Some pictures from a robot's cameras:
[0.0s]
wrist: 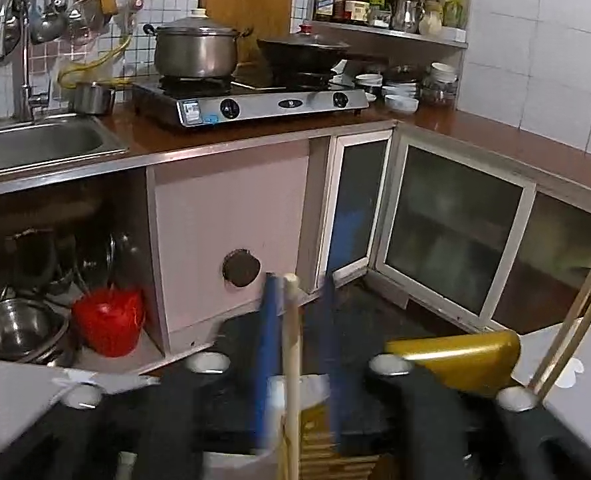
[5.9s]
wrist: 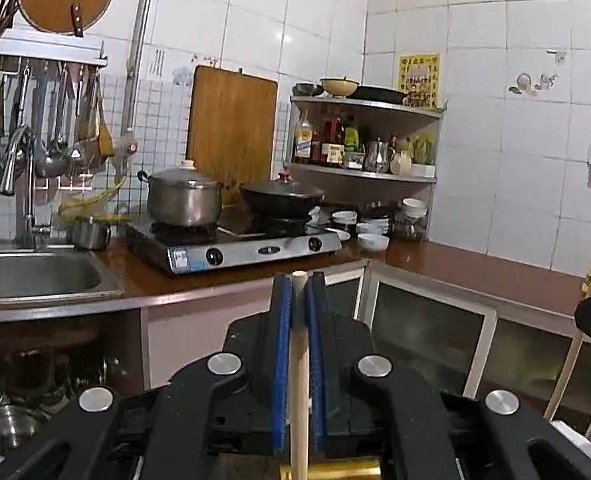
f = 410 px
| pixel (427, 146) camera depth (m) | 1.9 |
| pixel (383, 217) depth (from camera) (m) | 2.1 |
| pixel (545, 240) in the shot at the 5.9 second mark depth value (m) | 1.6 |
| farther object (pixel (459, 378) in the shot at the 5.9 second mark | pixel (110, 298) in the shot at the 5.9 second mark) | pixel (459, 378) in the shot at the 5.9 second mark |
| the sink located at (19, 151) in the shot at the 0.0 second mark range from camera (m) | 0.8 |
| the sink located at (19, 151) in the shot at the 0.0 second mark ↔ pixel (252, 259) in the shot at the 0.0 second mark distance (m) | 0.8 |
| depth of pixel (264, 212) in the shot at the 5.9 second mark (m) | 1.5 |
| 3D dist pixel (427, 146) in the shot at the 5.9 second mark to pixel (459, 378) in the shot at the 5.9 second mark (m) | 1.1 |
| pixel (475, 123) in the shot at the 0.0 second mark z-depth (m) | 1.5 |
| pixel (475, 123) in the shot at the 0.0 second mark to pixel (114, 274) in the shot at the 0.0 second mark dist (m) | 1.5 |
